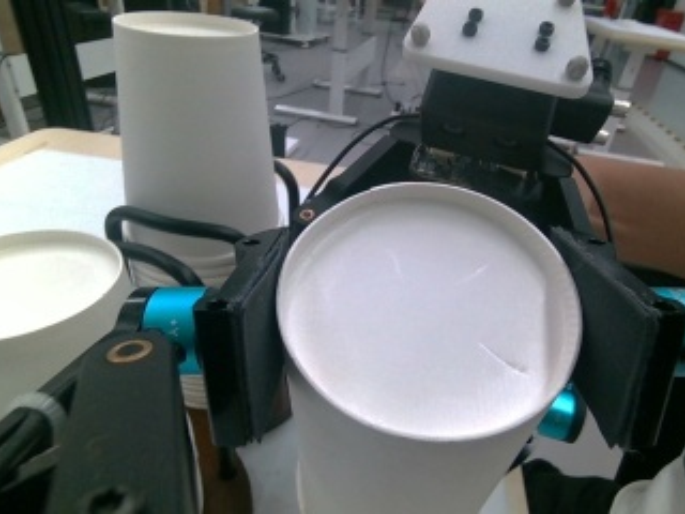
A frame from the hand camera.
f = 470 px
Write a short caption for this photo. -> Robot gripper holding an upside-down white cup
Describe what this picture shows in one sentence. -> A black gripper with bright blue parts holds an upturned white cup, with more white cups to the left and a workshop-like room in the background.
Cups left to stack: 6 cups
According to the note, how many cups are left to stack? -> 6 cups
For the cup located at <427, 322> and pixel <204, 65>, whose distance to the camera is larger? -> pixel <204, 65>
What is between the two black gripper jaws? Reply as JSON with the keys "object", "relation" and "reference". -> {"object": "white cup", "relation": "between", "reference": "black gripper jaws"}
